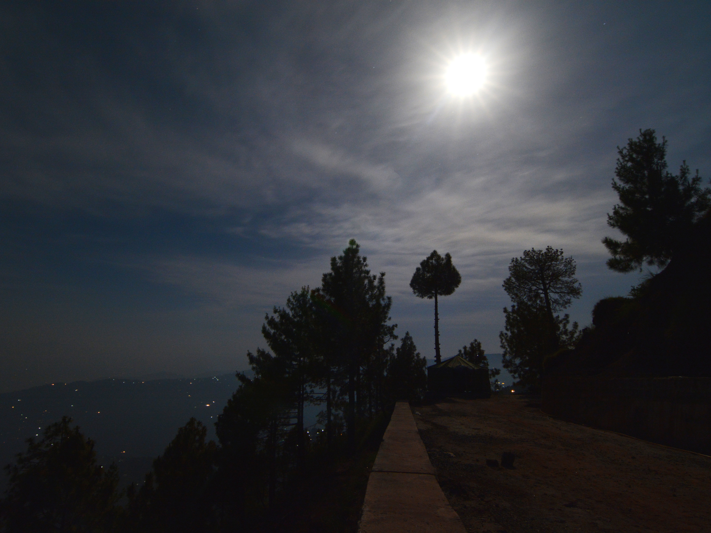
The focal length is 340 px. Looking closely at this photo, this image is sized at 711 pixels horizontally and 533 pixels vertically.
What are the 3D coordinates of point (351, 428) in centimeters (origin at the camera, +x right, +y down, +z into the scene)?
(-24, 992, 2088)

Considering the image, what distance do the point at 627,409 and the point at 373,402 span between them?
47.0 meters

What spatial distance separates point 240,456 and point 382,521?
26266mm

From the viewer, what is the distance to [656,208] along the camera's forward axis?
51.6ft

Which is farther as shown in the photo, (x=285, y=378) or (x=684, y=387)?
(x=285, y=378)

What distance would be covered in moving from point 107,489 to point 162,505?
4671mm

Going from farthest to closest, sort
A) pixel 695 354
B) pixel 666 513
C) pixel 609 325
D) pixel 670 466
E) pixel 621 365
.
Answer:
pixel 609 325, pixel 621 365, pixel 695 354, pixel 670 466, pixel 666 513

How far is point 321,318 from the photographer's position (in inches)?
849

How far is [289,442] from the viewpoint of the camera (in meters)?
24.8

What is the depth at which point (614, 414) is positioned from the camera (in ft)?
36.4

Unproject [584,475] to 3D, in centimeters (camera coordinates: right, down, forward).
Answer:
(377, 347, 575)

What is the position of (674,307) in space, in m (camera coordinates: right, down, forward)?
(11.71, 1.54, 12.92)

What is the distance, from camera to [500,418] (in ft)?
47.6

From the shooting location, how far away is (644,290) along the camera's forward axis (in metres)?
16.1

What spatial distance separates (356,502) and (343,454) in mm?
14442

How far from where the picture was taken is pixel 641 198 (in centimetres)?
1622

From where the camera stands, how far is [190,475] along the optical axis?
2938cm

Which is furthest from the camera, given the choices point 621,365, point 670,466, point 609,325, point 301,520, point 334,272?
point 334,272

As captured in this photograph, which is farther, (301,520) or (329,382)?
(329,382)

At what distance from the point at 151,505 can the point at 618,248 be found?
3945cm

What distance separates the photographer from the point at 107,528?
2761cm

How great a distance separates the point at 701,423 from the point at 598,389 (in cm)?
475

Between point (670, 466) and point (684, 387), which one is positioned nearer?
point (670, 466)
